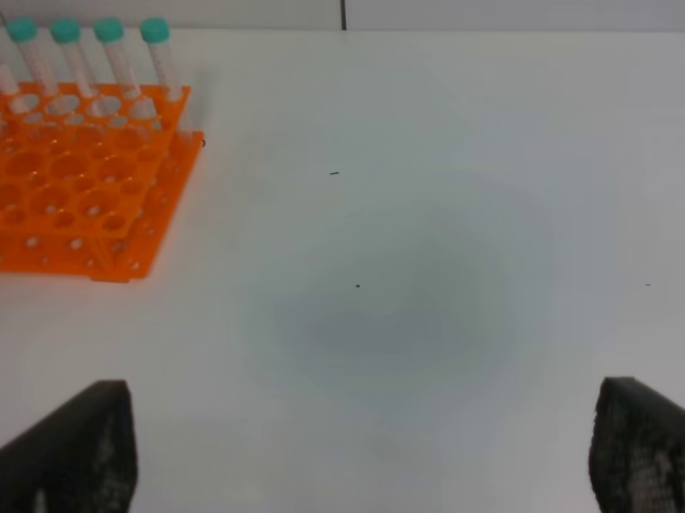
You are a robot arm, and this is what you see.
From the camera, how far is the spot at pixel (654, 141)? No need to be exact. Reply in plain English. The estimated depth of the spot at pixel (654, 141) from the camera is 0.55 metres.
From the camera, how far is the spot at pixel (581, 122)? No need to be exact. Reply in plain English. The estimated depth of the spot at pixel (581, 122) from the camera is 0.57 metres.
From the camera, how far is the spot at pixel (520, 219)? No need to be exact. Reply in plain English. The estimated depth of the spot at pixel (520, 219) from the camera is 0.50 metres.
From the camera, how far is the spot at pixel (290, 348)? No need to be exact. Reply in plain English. The estimated depth of the spot at pixel (290, 348) from the camera is 0.44 metres.
